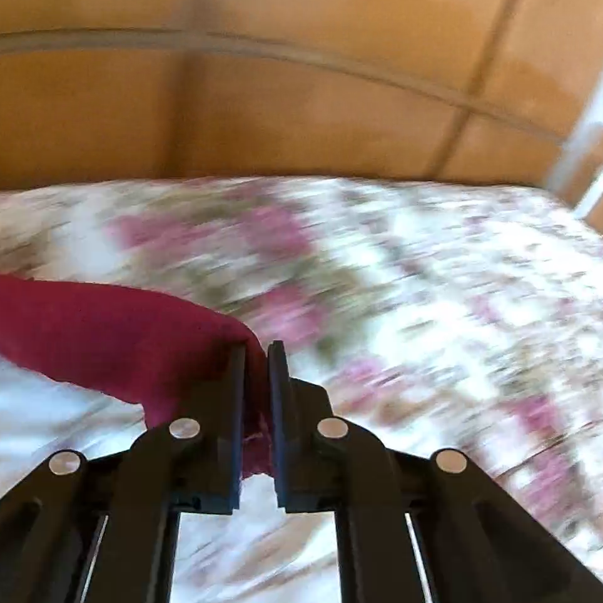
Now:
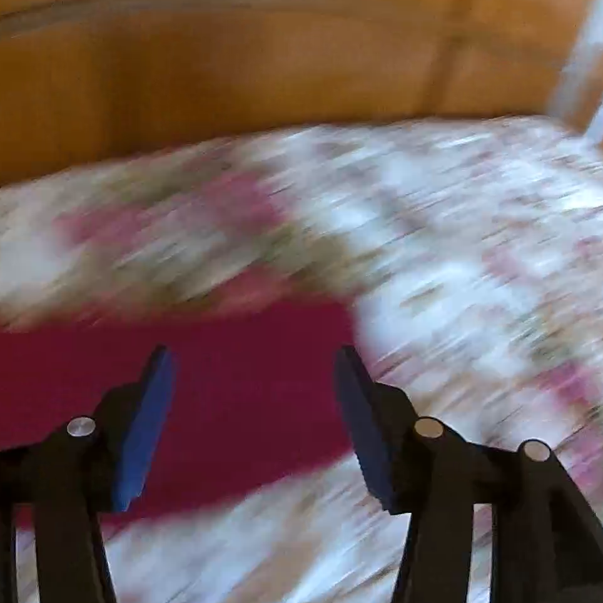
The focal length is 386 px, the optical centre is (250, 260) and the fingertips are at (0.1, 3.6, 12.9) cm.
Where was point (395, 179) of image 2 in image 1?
[404, 229]
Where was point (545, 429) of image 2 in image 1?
[511, 446]
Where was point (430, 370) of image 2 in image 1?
[420, 385]
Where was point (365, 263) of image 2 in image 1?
[374, 294]
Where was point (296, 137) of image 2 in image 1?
[324, 183]
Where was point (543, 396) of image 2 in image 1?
[511, 419]
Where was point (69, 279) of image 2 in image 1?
[126, 273]
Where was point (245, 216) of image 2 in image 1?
[280, 242]
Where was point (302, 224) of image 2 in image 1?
[326, 255]
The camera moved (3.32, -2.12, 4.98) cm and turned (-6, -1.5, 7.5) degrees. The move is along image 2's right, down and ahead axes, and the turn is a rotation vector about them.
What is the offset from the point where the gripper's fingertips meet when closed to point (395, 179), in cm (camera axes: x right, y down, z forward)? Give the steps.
Same point in image 1: (404, 229)
Lens distortion: too large to triangulate
Depth ≈ 32.6 cm
Right of the camera ≈ 13.0 cm
Down from the camera ≈ -7.3 cm
Offset = (right, down, depth) - fingertips = (13.0, -7.3, 32.6) - (0.1, 3.6, 12.9) = (12.9, -10.9, 19.7) cm
Between the fingers? no
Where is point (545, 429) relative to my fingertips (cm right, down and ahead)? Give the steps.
Same point in image 1: (511, 446)
Lens distortion: too large to triangulate
Depth ≈ 19.4 cm
Right of the camera ≈ 20.9 cm
Down from the camera ≈ 12.0 cm
Offset = (right, down, depth) - fingertips = (20.9, 12.0, 19.4) - (0.1, 3.6, 12.9) = (20.8, 8.4, 6.5) cm
Between the fingers? no
